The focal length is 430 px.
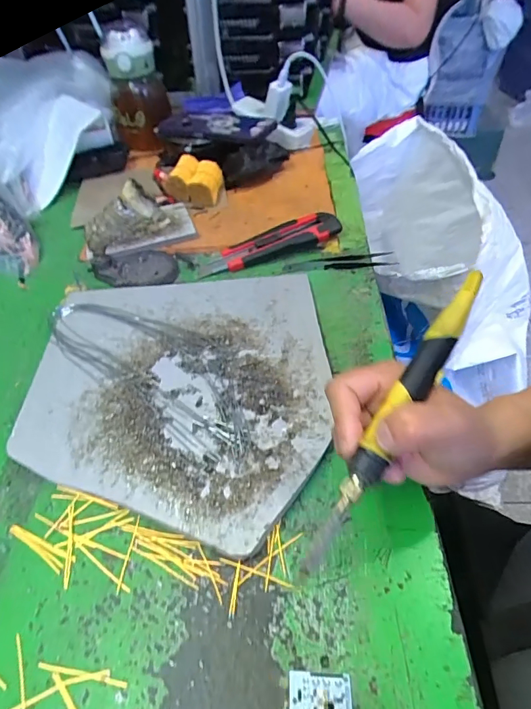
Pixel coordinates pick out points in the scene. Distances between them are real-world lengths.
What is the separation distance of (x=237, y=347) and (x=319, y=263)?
0.155 m

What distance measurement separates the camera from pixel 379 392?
0.832 feet

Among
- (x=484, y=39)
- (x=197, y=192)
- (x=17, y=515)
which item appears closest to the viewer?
(x=17, y=515)

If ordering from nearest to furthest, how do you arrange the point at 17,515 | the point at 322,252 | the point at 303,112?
the point at 17,515 → the point at 322,252 → the point at 303,112

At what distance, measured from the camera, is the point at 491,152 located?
2401 mm

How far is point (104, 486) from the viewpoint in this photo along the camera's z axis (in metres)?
0.302

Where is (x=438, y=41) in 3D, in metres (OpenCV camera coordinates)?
(0.695, -1.256, 1.724)

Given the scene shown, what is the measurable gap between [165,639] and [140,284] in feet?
1.117

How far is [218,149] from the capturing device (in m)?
0.629

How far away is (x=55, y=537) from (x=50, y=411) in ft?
0.341

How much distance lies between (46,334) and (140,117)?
0.428 m

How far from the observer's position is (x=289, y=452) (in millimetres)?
310

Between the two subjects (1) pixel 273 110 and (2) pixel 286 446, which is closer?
(2) pixel 286 446

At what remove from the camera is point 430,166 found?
898mm

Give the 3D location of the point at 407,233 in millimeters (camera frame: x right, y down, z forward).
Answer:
(324, -277, 980)

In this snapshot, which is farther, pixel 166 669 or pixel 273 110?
pixel 273 110

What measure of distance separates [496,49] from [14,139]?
2.259 metres

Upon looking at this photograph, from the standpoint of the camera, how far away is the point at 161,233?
520 millimetres

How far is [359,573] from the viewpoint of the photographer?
0.867ft

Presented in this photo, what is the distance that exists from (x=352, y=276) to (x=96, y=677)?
39.7 cm

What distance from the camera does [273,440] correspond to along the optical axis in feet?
1.042

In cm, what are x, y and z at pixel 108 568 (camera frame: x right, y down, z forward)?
(-10.0, 13.6, 27.3)

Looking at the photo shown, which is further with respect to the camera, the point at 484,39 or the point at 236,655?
the point at 484,39
